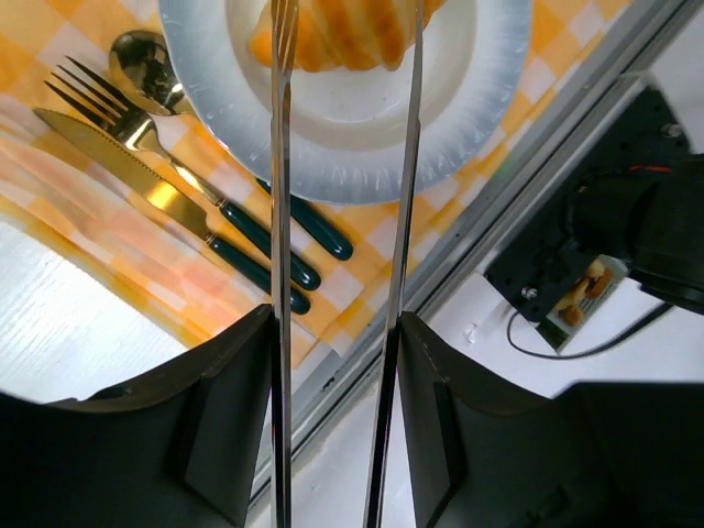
Question: Which is nearest the camera out of point <155, 66> and point <317, 466>?
Answer: point <155, 66>

Question: Estimate depth: the bread seen at <345, 33>. (Unit: centimeters)
Answer: 21.8 cm

Question: Which is the far one, point <191, 329> or point <26, 32>?
Answer: point <191, 329>

